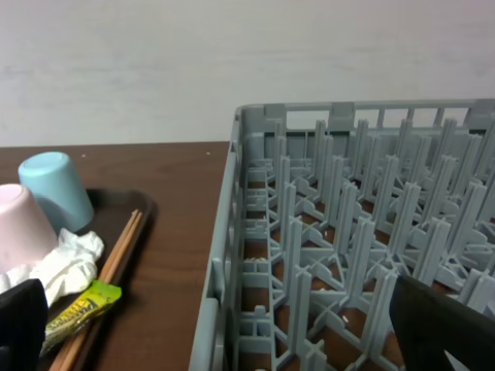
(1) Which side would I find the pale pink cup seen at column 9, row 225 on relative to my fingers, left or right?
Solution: Left.
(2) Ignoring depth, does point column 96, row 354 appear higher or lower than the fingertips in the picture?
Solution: Lower.
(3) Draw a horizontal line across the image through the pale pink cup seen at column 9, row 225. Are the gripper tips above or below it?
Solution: Below.
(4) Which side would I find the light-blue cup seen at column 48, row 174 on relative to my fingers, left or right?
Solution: Left.
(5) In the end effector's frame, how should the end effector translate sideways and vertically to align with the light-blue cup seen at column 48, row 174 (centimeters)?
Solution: Left by 19.0 centimeters, down by 7.1 centimeters.
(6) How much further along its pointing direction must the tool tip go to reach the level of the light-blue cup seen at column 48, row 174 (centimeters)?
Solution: About 26.4 centimeters.
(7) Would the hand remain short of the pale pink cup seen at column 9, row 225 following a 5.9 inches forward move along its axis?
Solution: Yes.
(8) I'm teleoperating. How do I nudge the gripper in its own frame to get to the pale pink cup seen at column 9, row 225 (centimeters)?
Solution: Left by 19.7 centimeters, down by 9.1 centimeters, forward by 19.1 centimeters.
